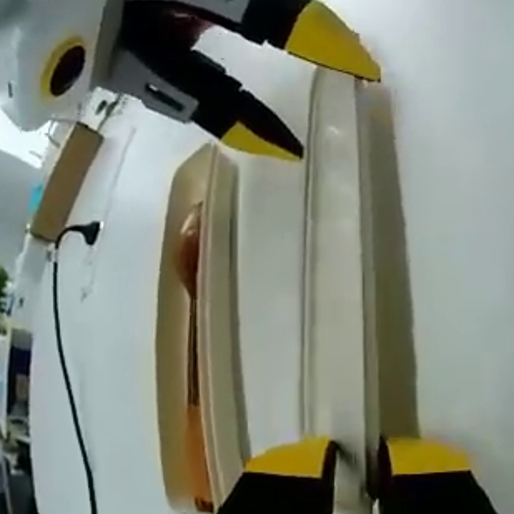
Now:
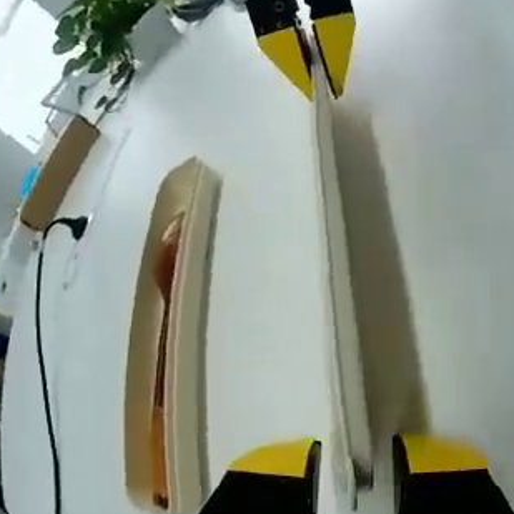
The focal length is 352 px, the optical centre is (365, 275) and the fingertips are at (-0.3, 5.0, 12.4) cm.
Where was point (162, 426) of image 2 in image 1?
[199, 428]
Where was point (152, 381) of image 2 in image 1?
[184, 381]
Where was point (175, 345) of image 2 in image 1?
[206, 341]
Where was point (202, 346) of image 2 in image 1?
[235, 340]
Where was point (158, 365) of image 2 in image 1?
[190, 363]
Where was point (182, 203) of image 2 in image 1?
[198, 193]
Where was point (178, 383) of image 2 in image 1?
[213, 381]
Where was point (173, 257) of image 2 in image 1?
[196, 250]
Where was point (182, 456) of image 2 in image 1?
[223, 457]
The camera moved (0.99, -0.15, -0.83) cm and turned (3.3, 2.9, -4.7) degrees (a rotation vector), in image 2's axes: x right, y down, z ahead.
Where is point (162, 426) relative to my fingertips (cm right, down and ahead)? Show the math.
Match in image 1: (199, 428)
Lens distortion: too large to triangulate
Estimated depth ≈ 16.4 cm
Right of the camera ≈ -11.7 cm
Down from the camera ≈ 8.7 cm
From the fingertips = (right, down, depth) - fingertips = (-11.7, 8.7, 16.4) - (-0.3, 5.0, 12.4) = (-11.4, 3.7, 4.0) cm
Would closing now pinch that exact spot? no
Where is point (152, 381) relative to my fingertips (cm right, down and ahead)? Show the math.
Match in image 1: (184, 381)
Lens distortion: too large to triangulate
Estimated depth ≈ 18.0 cm
Right of the camera ≈ -13.1 cm
Down from the camera ≈ 6.5 cm
From the fingertips = (right, down, depth) - fingertips = (-13.1, 6.5, 18.0) - (-0.3, 5.0, 12.4) = (-12.8, 1.5, 5.6) cm
Would closing now pinch that exact spot? no
